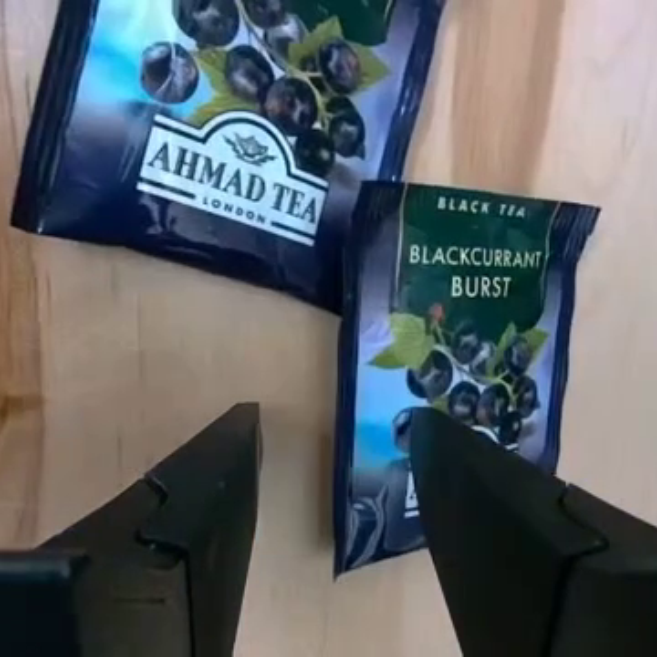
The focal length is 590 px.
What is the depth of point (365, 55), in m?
0.11
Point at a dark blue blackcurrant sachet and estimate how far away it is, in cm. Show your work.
Position in the image: (225, 110)
Edge pixels: (46, 71), (403, 160)
Size in pixels = sqrt((403 - 46)^2 + (160 - 71)^2) = 368 px
Physical size ≈ 6.4 cm
Distance from the camera = focal length * physical size / size in pixels = 590 * 6.4 / 368 = 10.3 cm
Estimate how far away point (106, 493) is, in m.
0.10
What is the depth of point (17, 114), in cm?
8.8
